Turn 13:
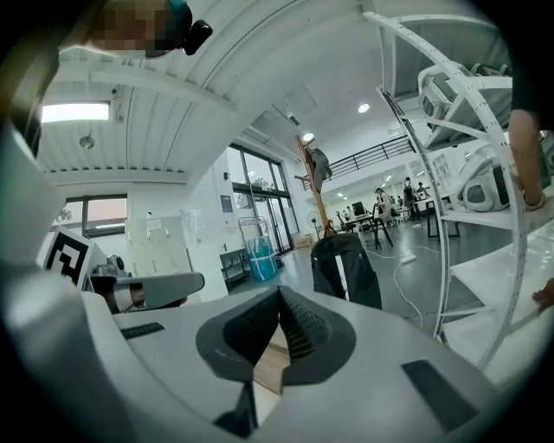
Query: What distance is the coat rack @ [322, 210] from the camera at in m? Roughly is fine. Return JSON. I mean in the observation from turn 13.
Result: {"result_m": 0.7}
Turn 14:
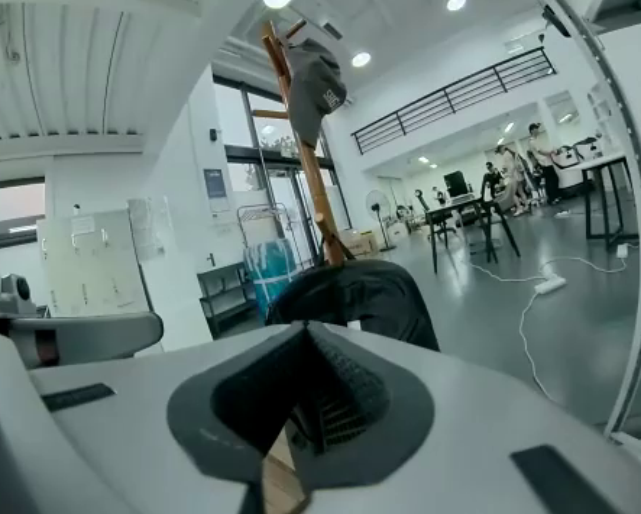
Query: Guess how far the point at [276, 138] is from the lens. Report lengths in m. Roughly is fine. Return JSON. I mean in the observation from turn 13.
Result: {"result_m": 5.1}
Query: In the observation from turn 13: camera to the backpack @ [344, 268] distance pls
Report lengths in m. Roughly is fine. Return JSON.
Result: {"result_m": 0.5}
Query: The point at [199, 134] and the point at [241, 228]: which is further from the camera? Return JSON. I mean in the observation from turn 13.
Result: {"result": "point at [241, 228]"}
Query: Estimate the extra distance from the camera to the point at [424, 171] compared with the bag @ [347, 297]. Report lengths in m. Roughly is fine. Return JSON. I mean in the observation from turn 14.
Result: {"result_m": 5.0}
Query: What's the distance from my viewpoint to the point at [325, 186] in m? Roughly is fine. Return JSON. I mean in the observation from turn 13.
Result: {"result_m": 6.1}
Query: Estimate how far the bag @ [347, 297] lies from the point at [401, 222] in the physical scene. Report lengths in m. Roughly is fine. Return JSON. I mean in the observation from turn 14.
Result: {"result_m": 5.6}
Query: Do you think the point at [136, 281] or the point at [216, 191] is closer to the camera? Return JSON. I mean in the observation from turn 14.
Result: {"result": "point at [136, 281]"}
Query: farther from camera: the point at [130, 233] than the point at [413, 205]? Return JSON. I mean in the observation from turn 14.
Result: {"result": false}
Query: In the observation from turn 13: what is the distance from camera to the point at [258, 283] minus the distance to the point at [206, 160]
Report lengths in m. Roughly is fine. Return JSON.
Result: {"result_m": 0.5}
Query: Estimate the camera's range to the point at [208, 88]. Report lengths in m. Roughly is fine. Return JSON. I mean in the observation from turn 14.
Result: {"result_m": 2.8}
